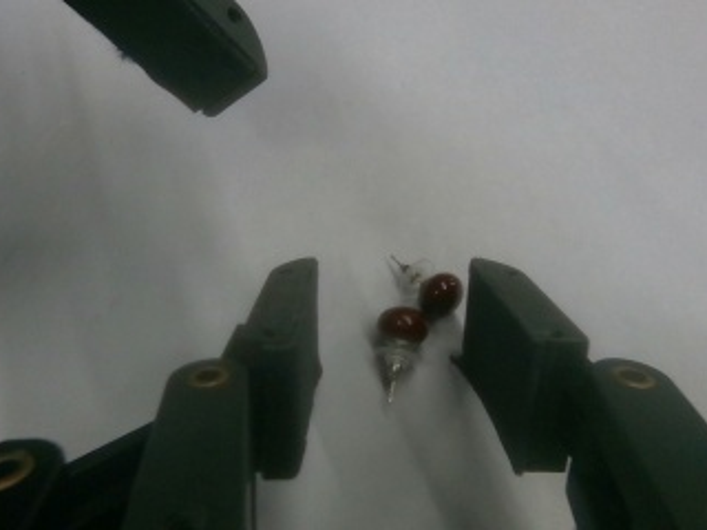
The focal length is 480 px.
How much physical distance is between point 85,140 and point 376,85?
97 millimetres

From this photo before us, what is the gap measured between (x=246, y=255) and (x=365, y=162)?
47mm

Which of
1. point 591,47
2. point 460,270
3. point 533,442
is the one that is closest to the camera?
point 533,442

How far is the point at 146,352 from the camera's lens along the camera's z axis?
0.11 meters

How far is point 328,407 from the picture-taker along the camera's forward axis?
0.11 meters

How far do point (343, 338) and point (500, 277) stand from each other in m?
0.04

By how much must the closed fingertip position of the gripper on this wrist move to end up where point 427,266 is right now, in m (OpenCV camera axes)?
(0.012, -0.006, 0.016)

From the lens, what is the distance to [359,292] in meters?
0.12

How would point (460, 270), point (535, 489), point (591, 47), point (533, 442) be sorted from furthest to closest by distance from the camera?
point (591, 47)
point (460, 270)
point (535, 489)
point (533, 442)

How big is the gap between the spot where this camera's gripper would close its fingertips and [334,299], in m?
0.02

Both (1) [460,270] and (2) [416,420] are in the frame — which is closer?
(2) [416,420]

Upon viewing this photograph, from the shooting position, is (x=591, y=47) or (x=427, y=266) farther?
(x=591, y=47)

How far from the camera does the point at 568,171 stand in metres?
0.15

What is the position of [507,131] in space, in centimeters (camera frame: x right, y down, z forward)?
(5.0, -4.4, 15.7)

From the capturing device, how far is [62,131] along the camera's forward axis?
0.492 feet

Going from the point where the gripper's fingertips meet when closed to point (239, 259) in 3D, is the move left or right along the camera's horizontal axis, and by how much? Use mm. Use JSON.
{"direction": "left", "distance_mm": 39}

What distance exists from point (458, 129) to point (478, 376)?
0.09 m

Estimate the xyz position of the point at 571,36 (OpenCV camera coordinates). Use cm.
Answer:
(8.5, -8.9, 18.6)

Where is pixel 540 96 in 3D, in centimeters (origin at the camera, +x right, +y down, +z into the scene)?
(6.5, -5.9, 16.7)

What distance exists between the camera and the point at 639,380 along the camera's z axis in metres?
0.07

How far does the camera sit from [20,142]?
147 mm

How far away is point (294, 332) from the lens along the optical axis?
0.230 ft

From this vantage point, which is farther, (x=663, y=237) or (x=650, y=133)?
(x=650, y=133)

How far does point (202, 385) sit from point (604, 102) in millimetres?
166

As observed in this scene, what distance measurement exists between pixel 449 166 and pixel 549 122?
0.135ft

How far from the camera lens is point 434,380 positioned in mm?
112

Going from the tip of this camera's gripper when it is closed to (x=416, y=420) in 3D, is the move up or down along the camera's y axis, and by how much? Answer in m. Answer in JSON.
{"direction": "down", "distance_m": 0.028}
